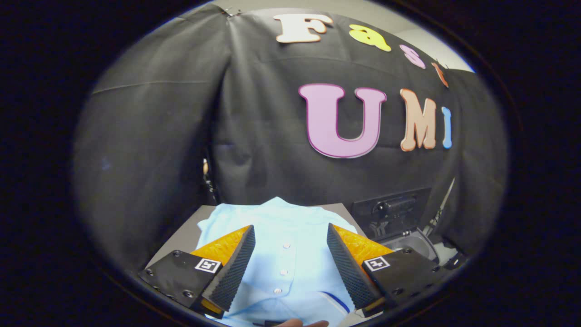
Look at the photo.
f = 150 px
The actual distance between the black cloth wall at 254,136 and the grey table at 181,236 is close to 39.9 cm.
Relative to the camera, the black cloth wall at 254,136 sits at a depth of 47.3 cm.
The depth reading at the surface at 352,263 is 6.9 cm.
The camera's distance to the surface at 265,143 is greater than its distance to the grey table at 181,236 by 28.9 cm.
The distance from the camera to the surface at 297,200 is 57.0 cm.
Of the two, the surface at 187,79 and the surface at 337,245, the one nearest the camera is the surface at 337,245.
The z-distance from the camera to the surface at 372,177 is 54.1 cm.
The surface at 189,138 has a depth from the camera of 29.2 cm.
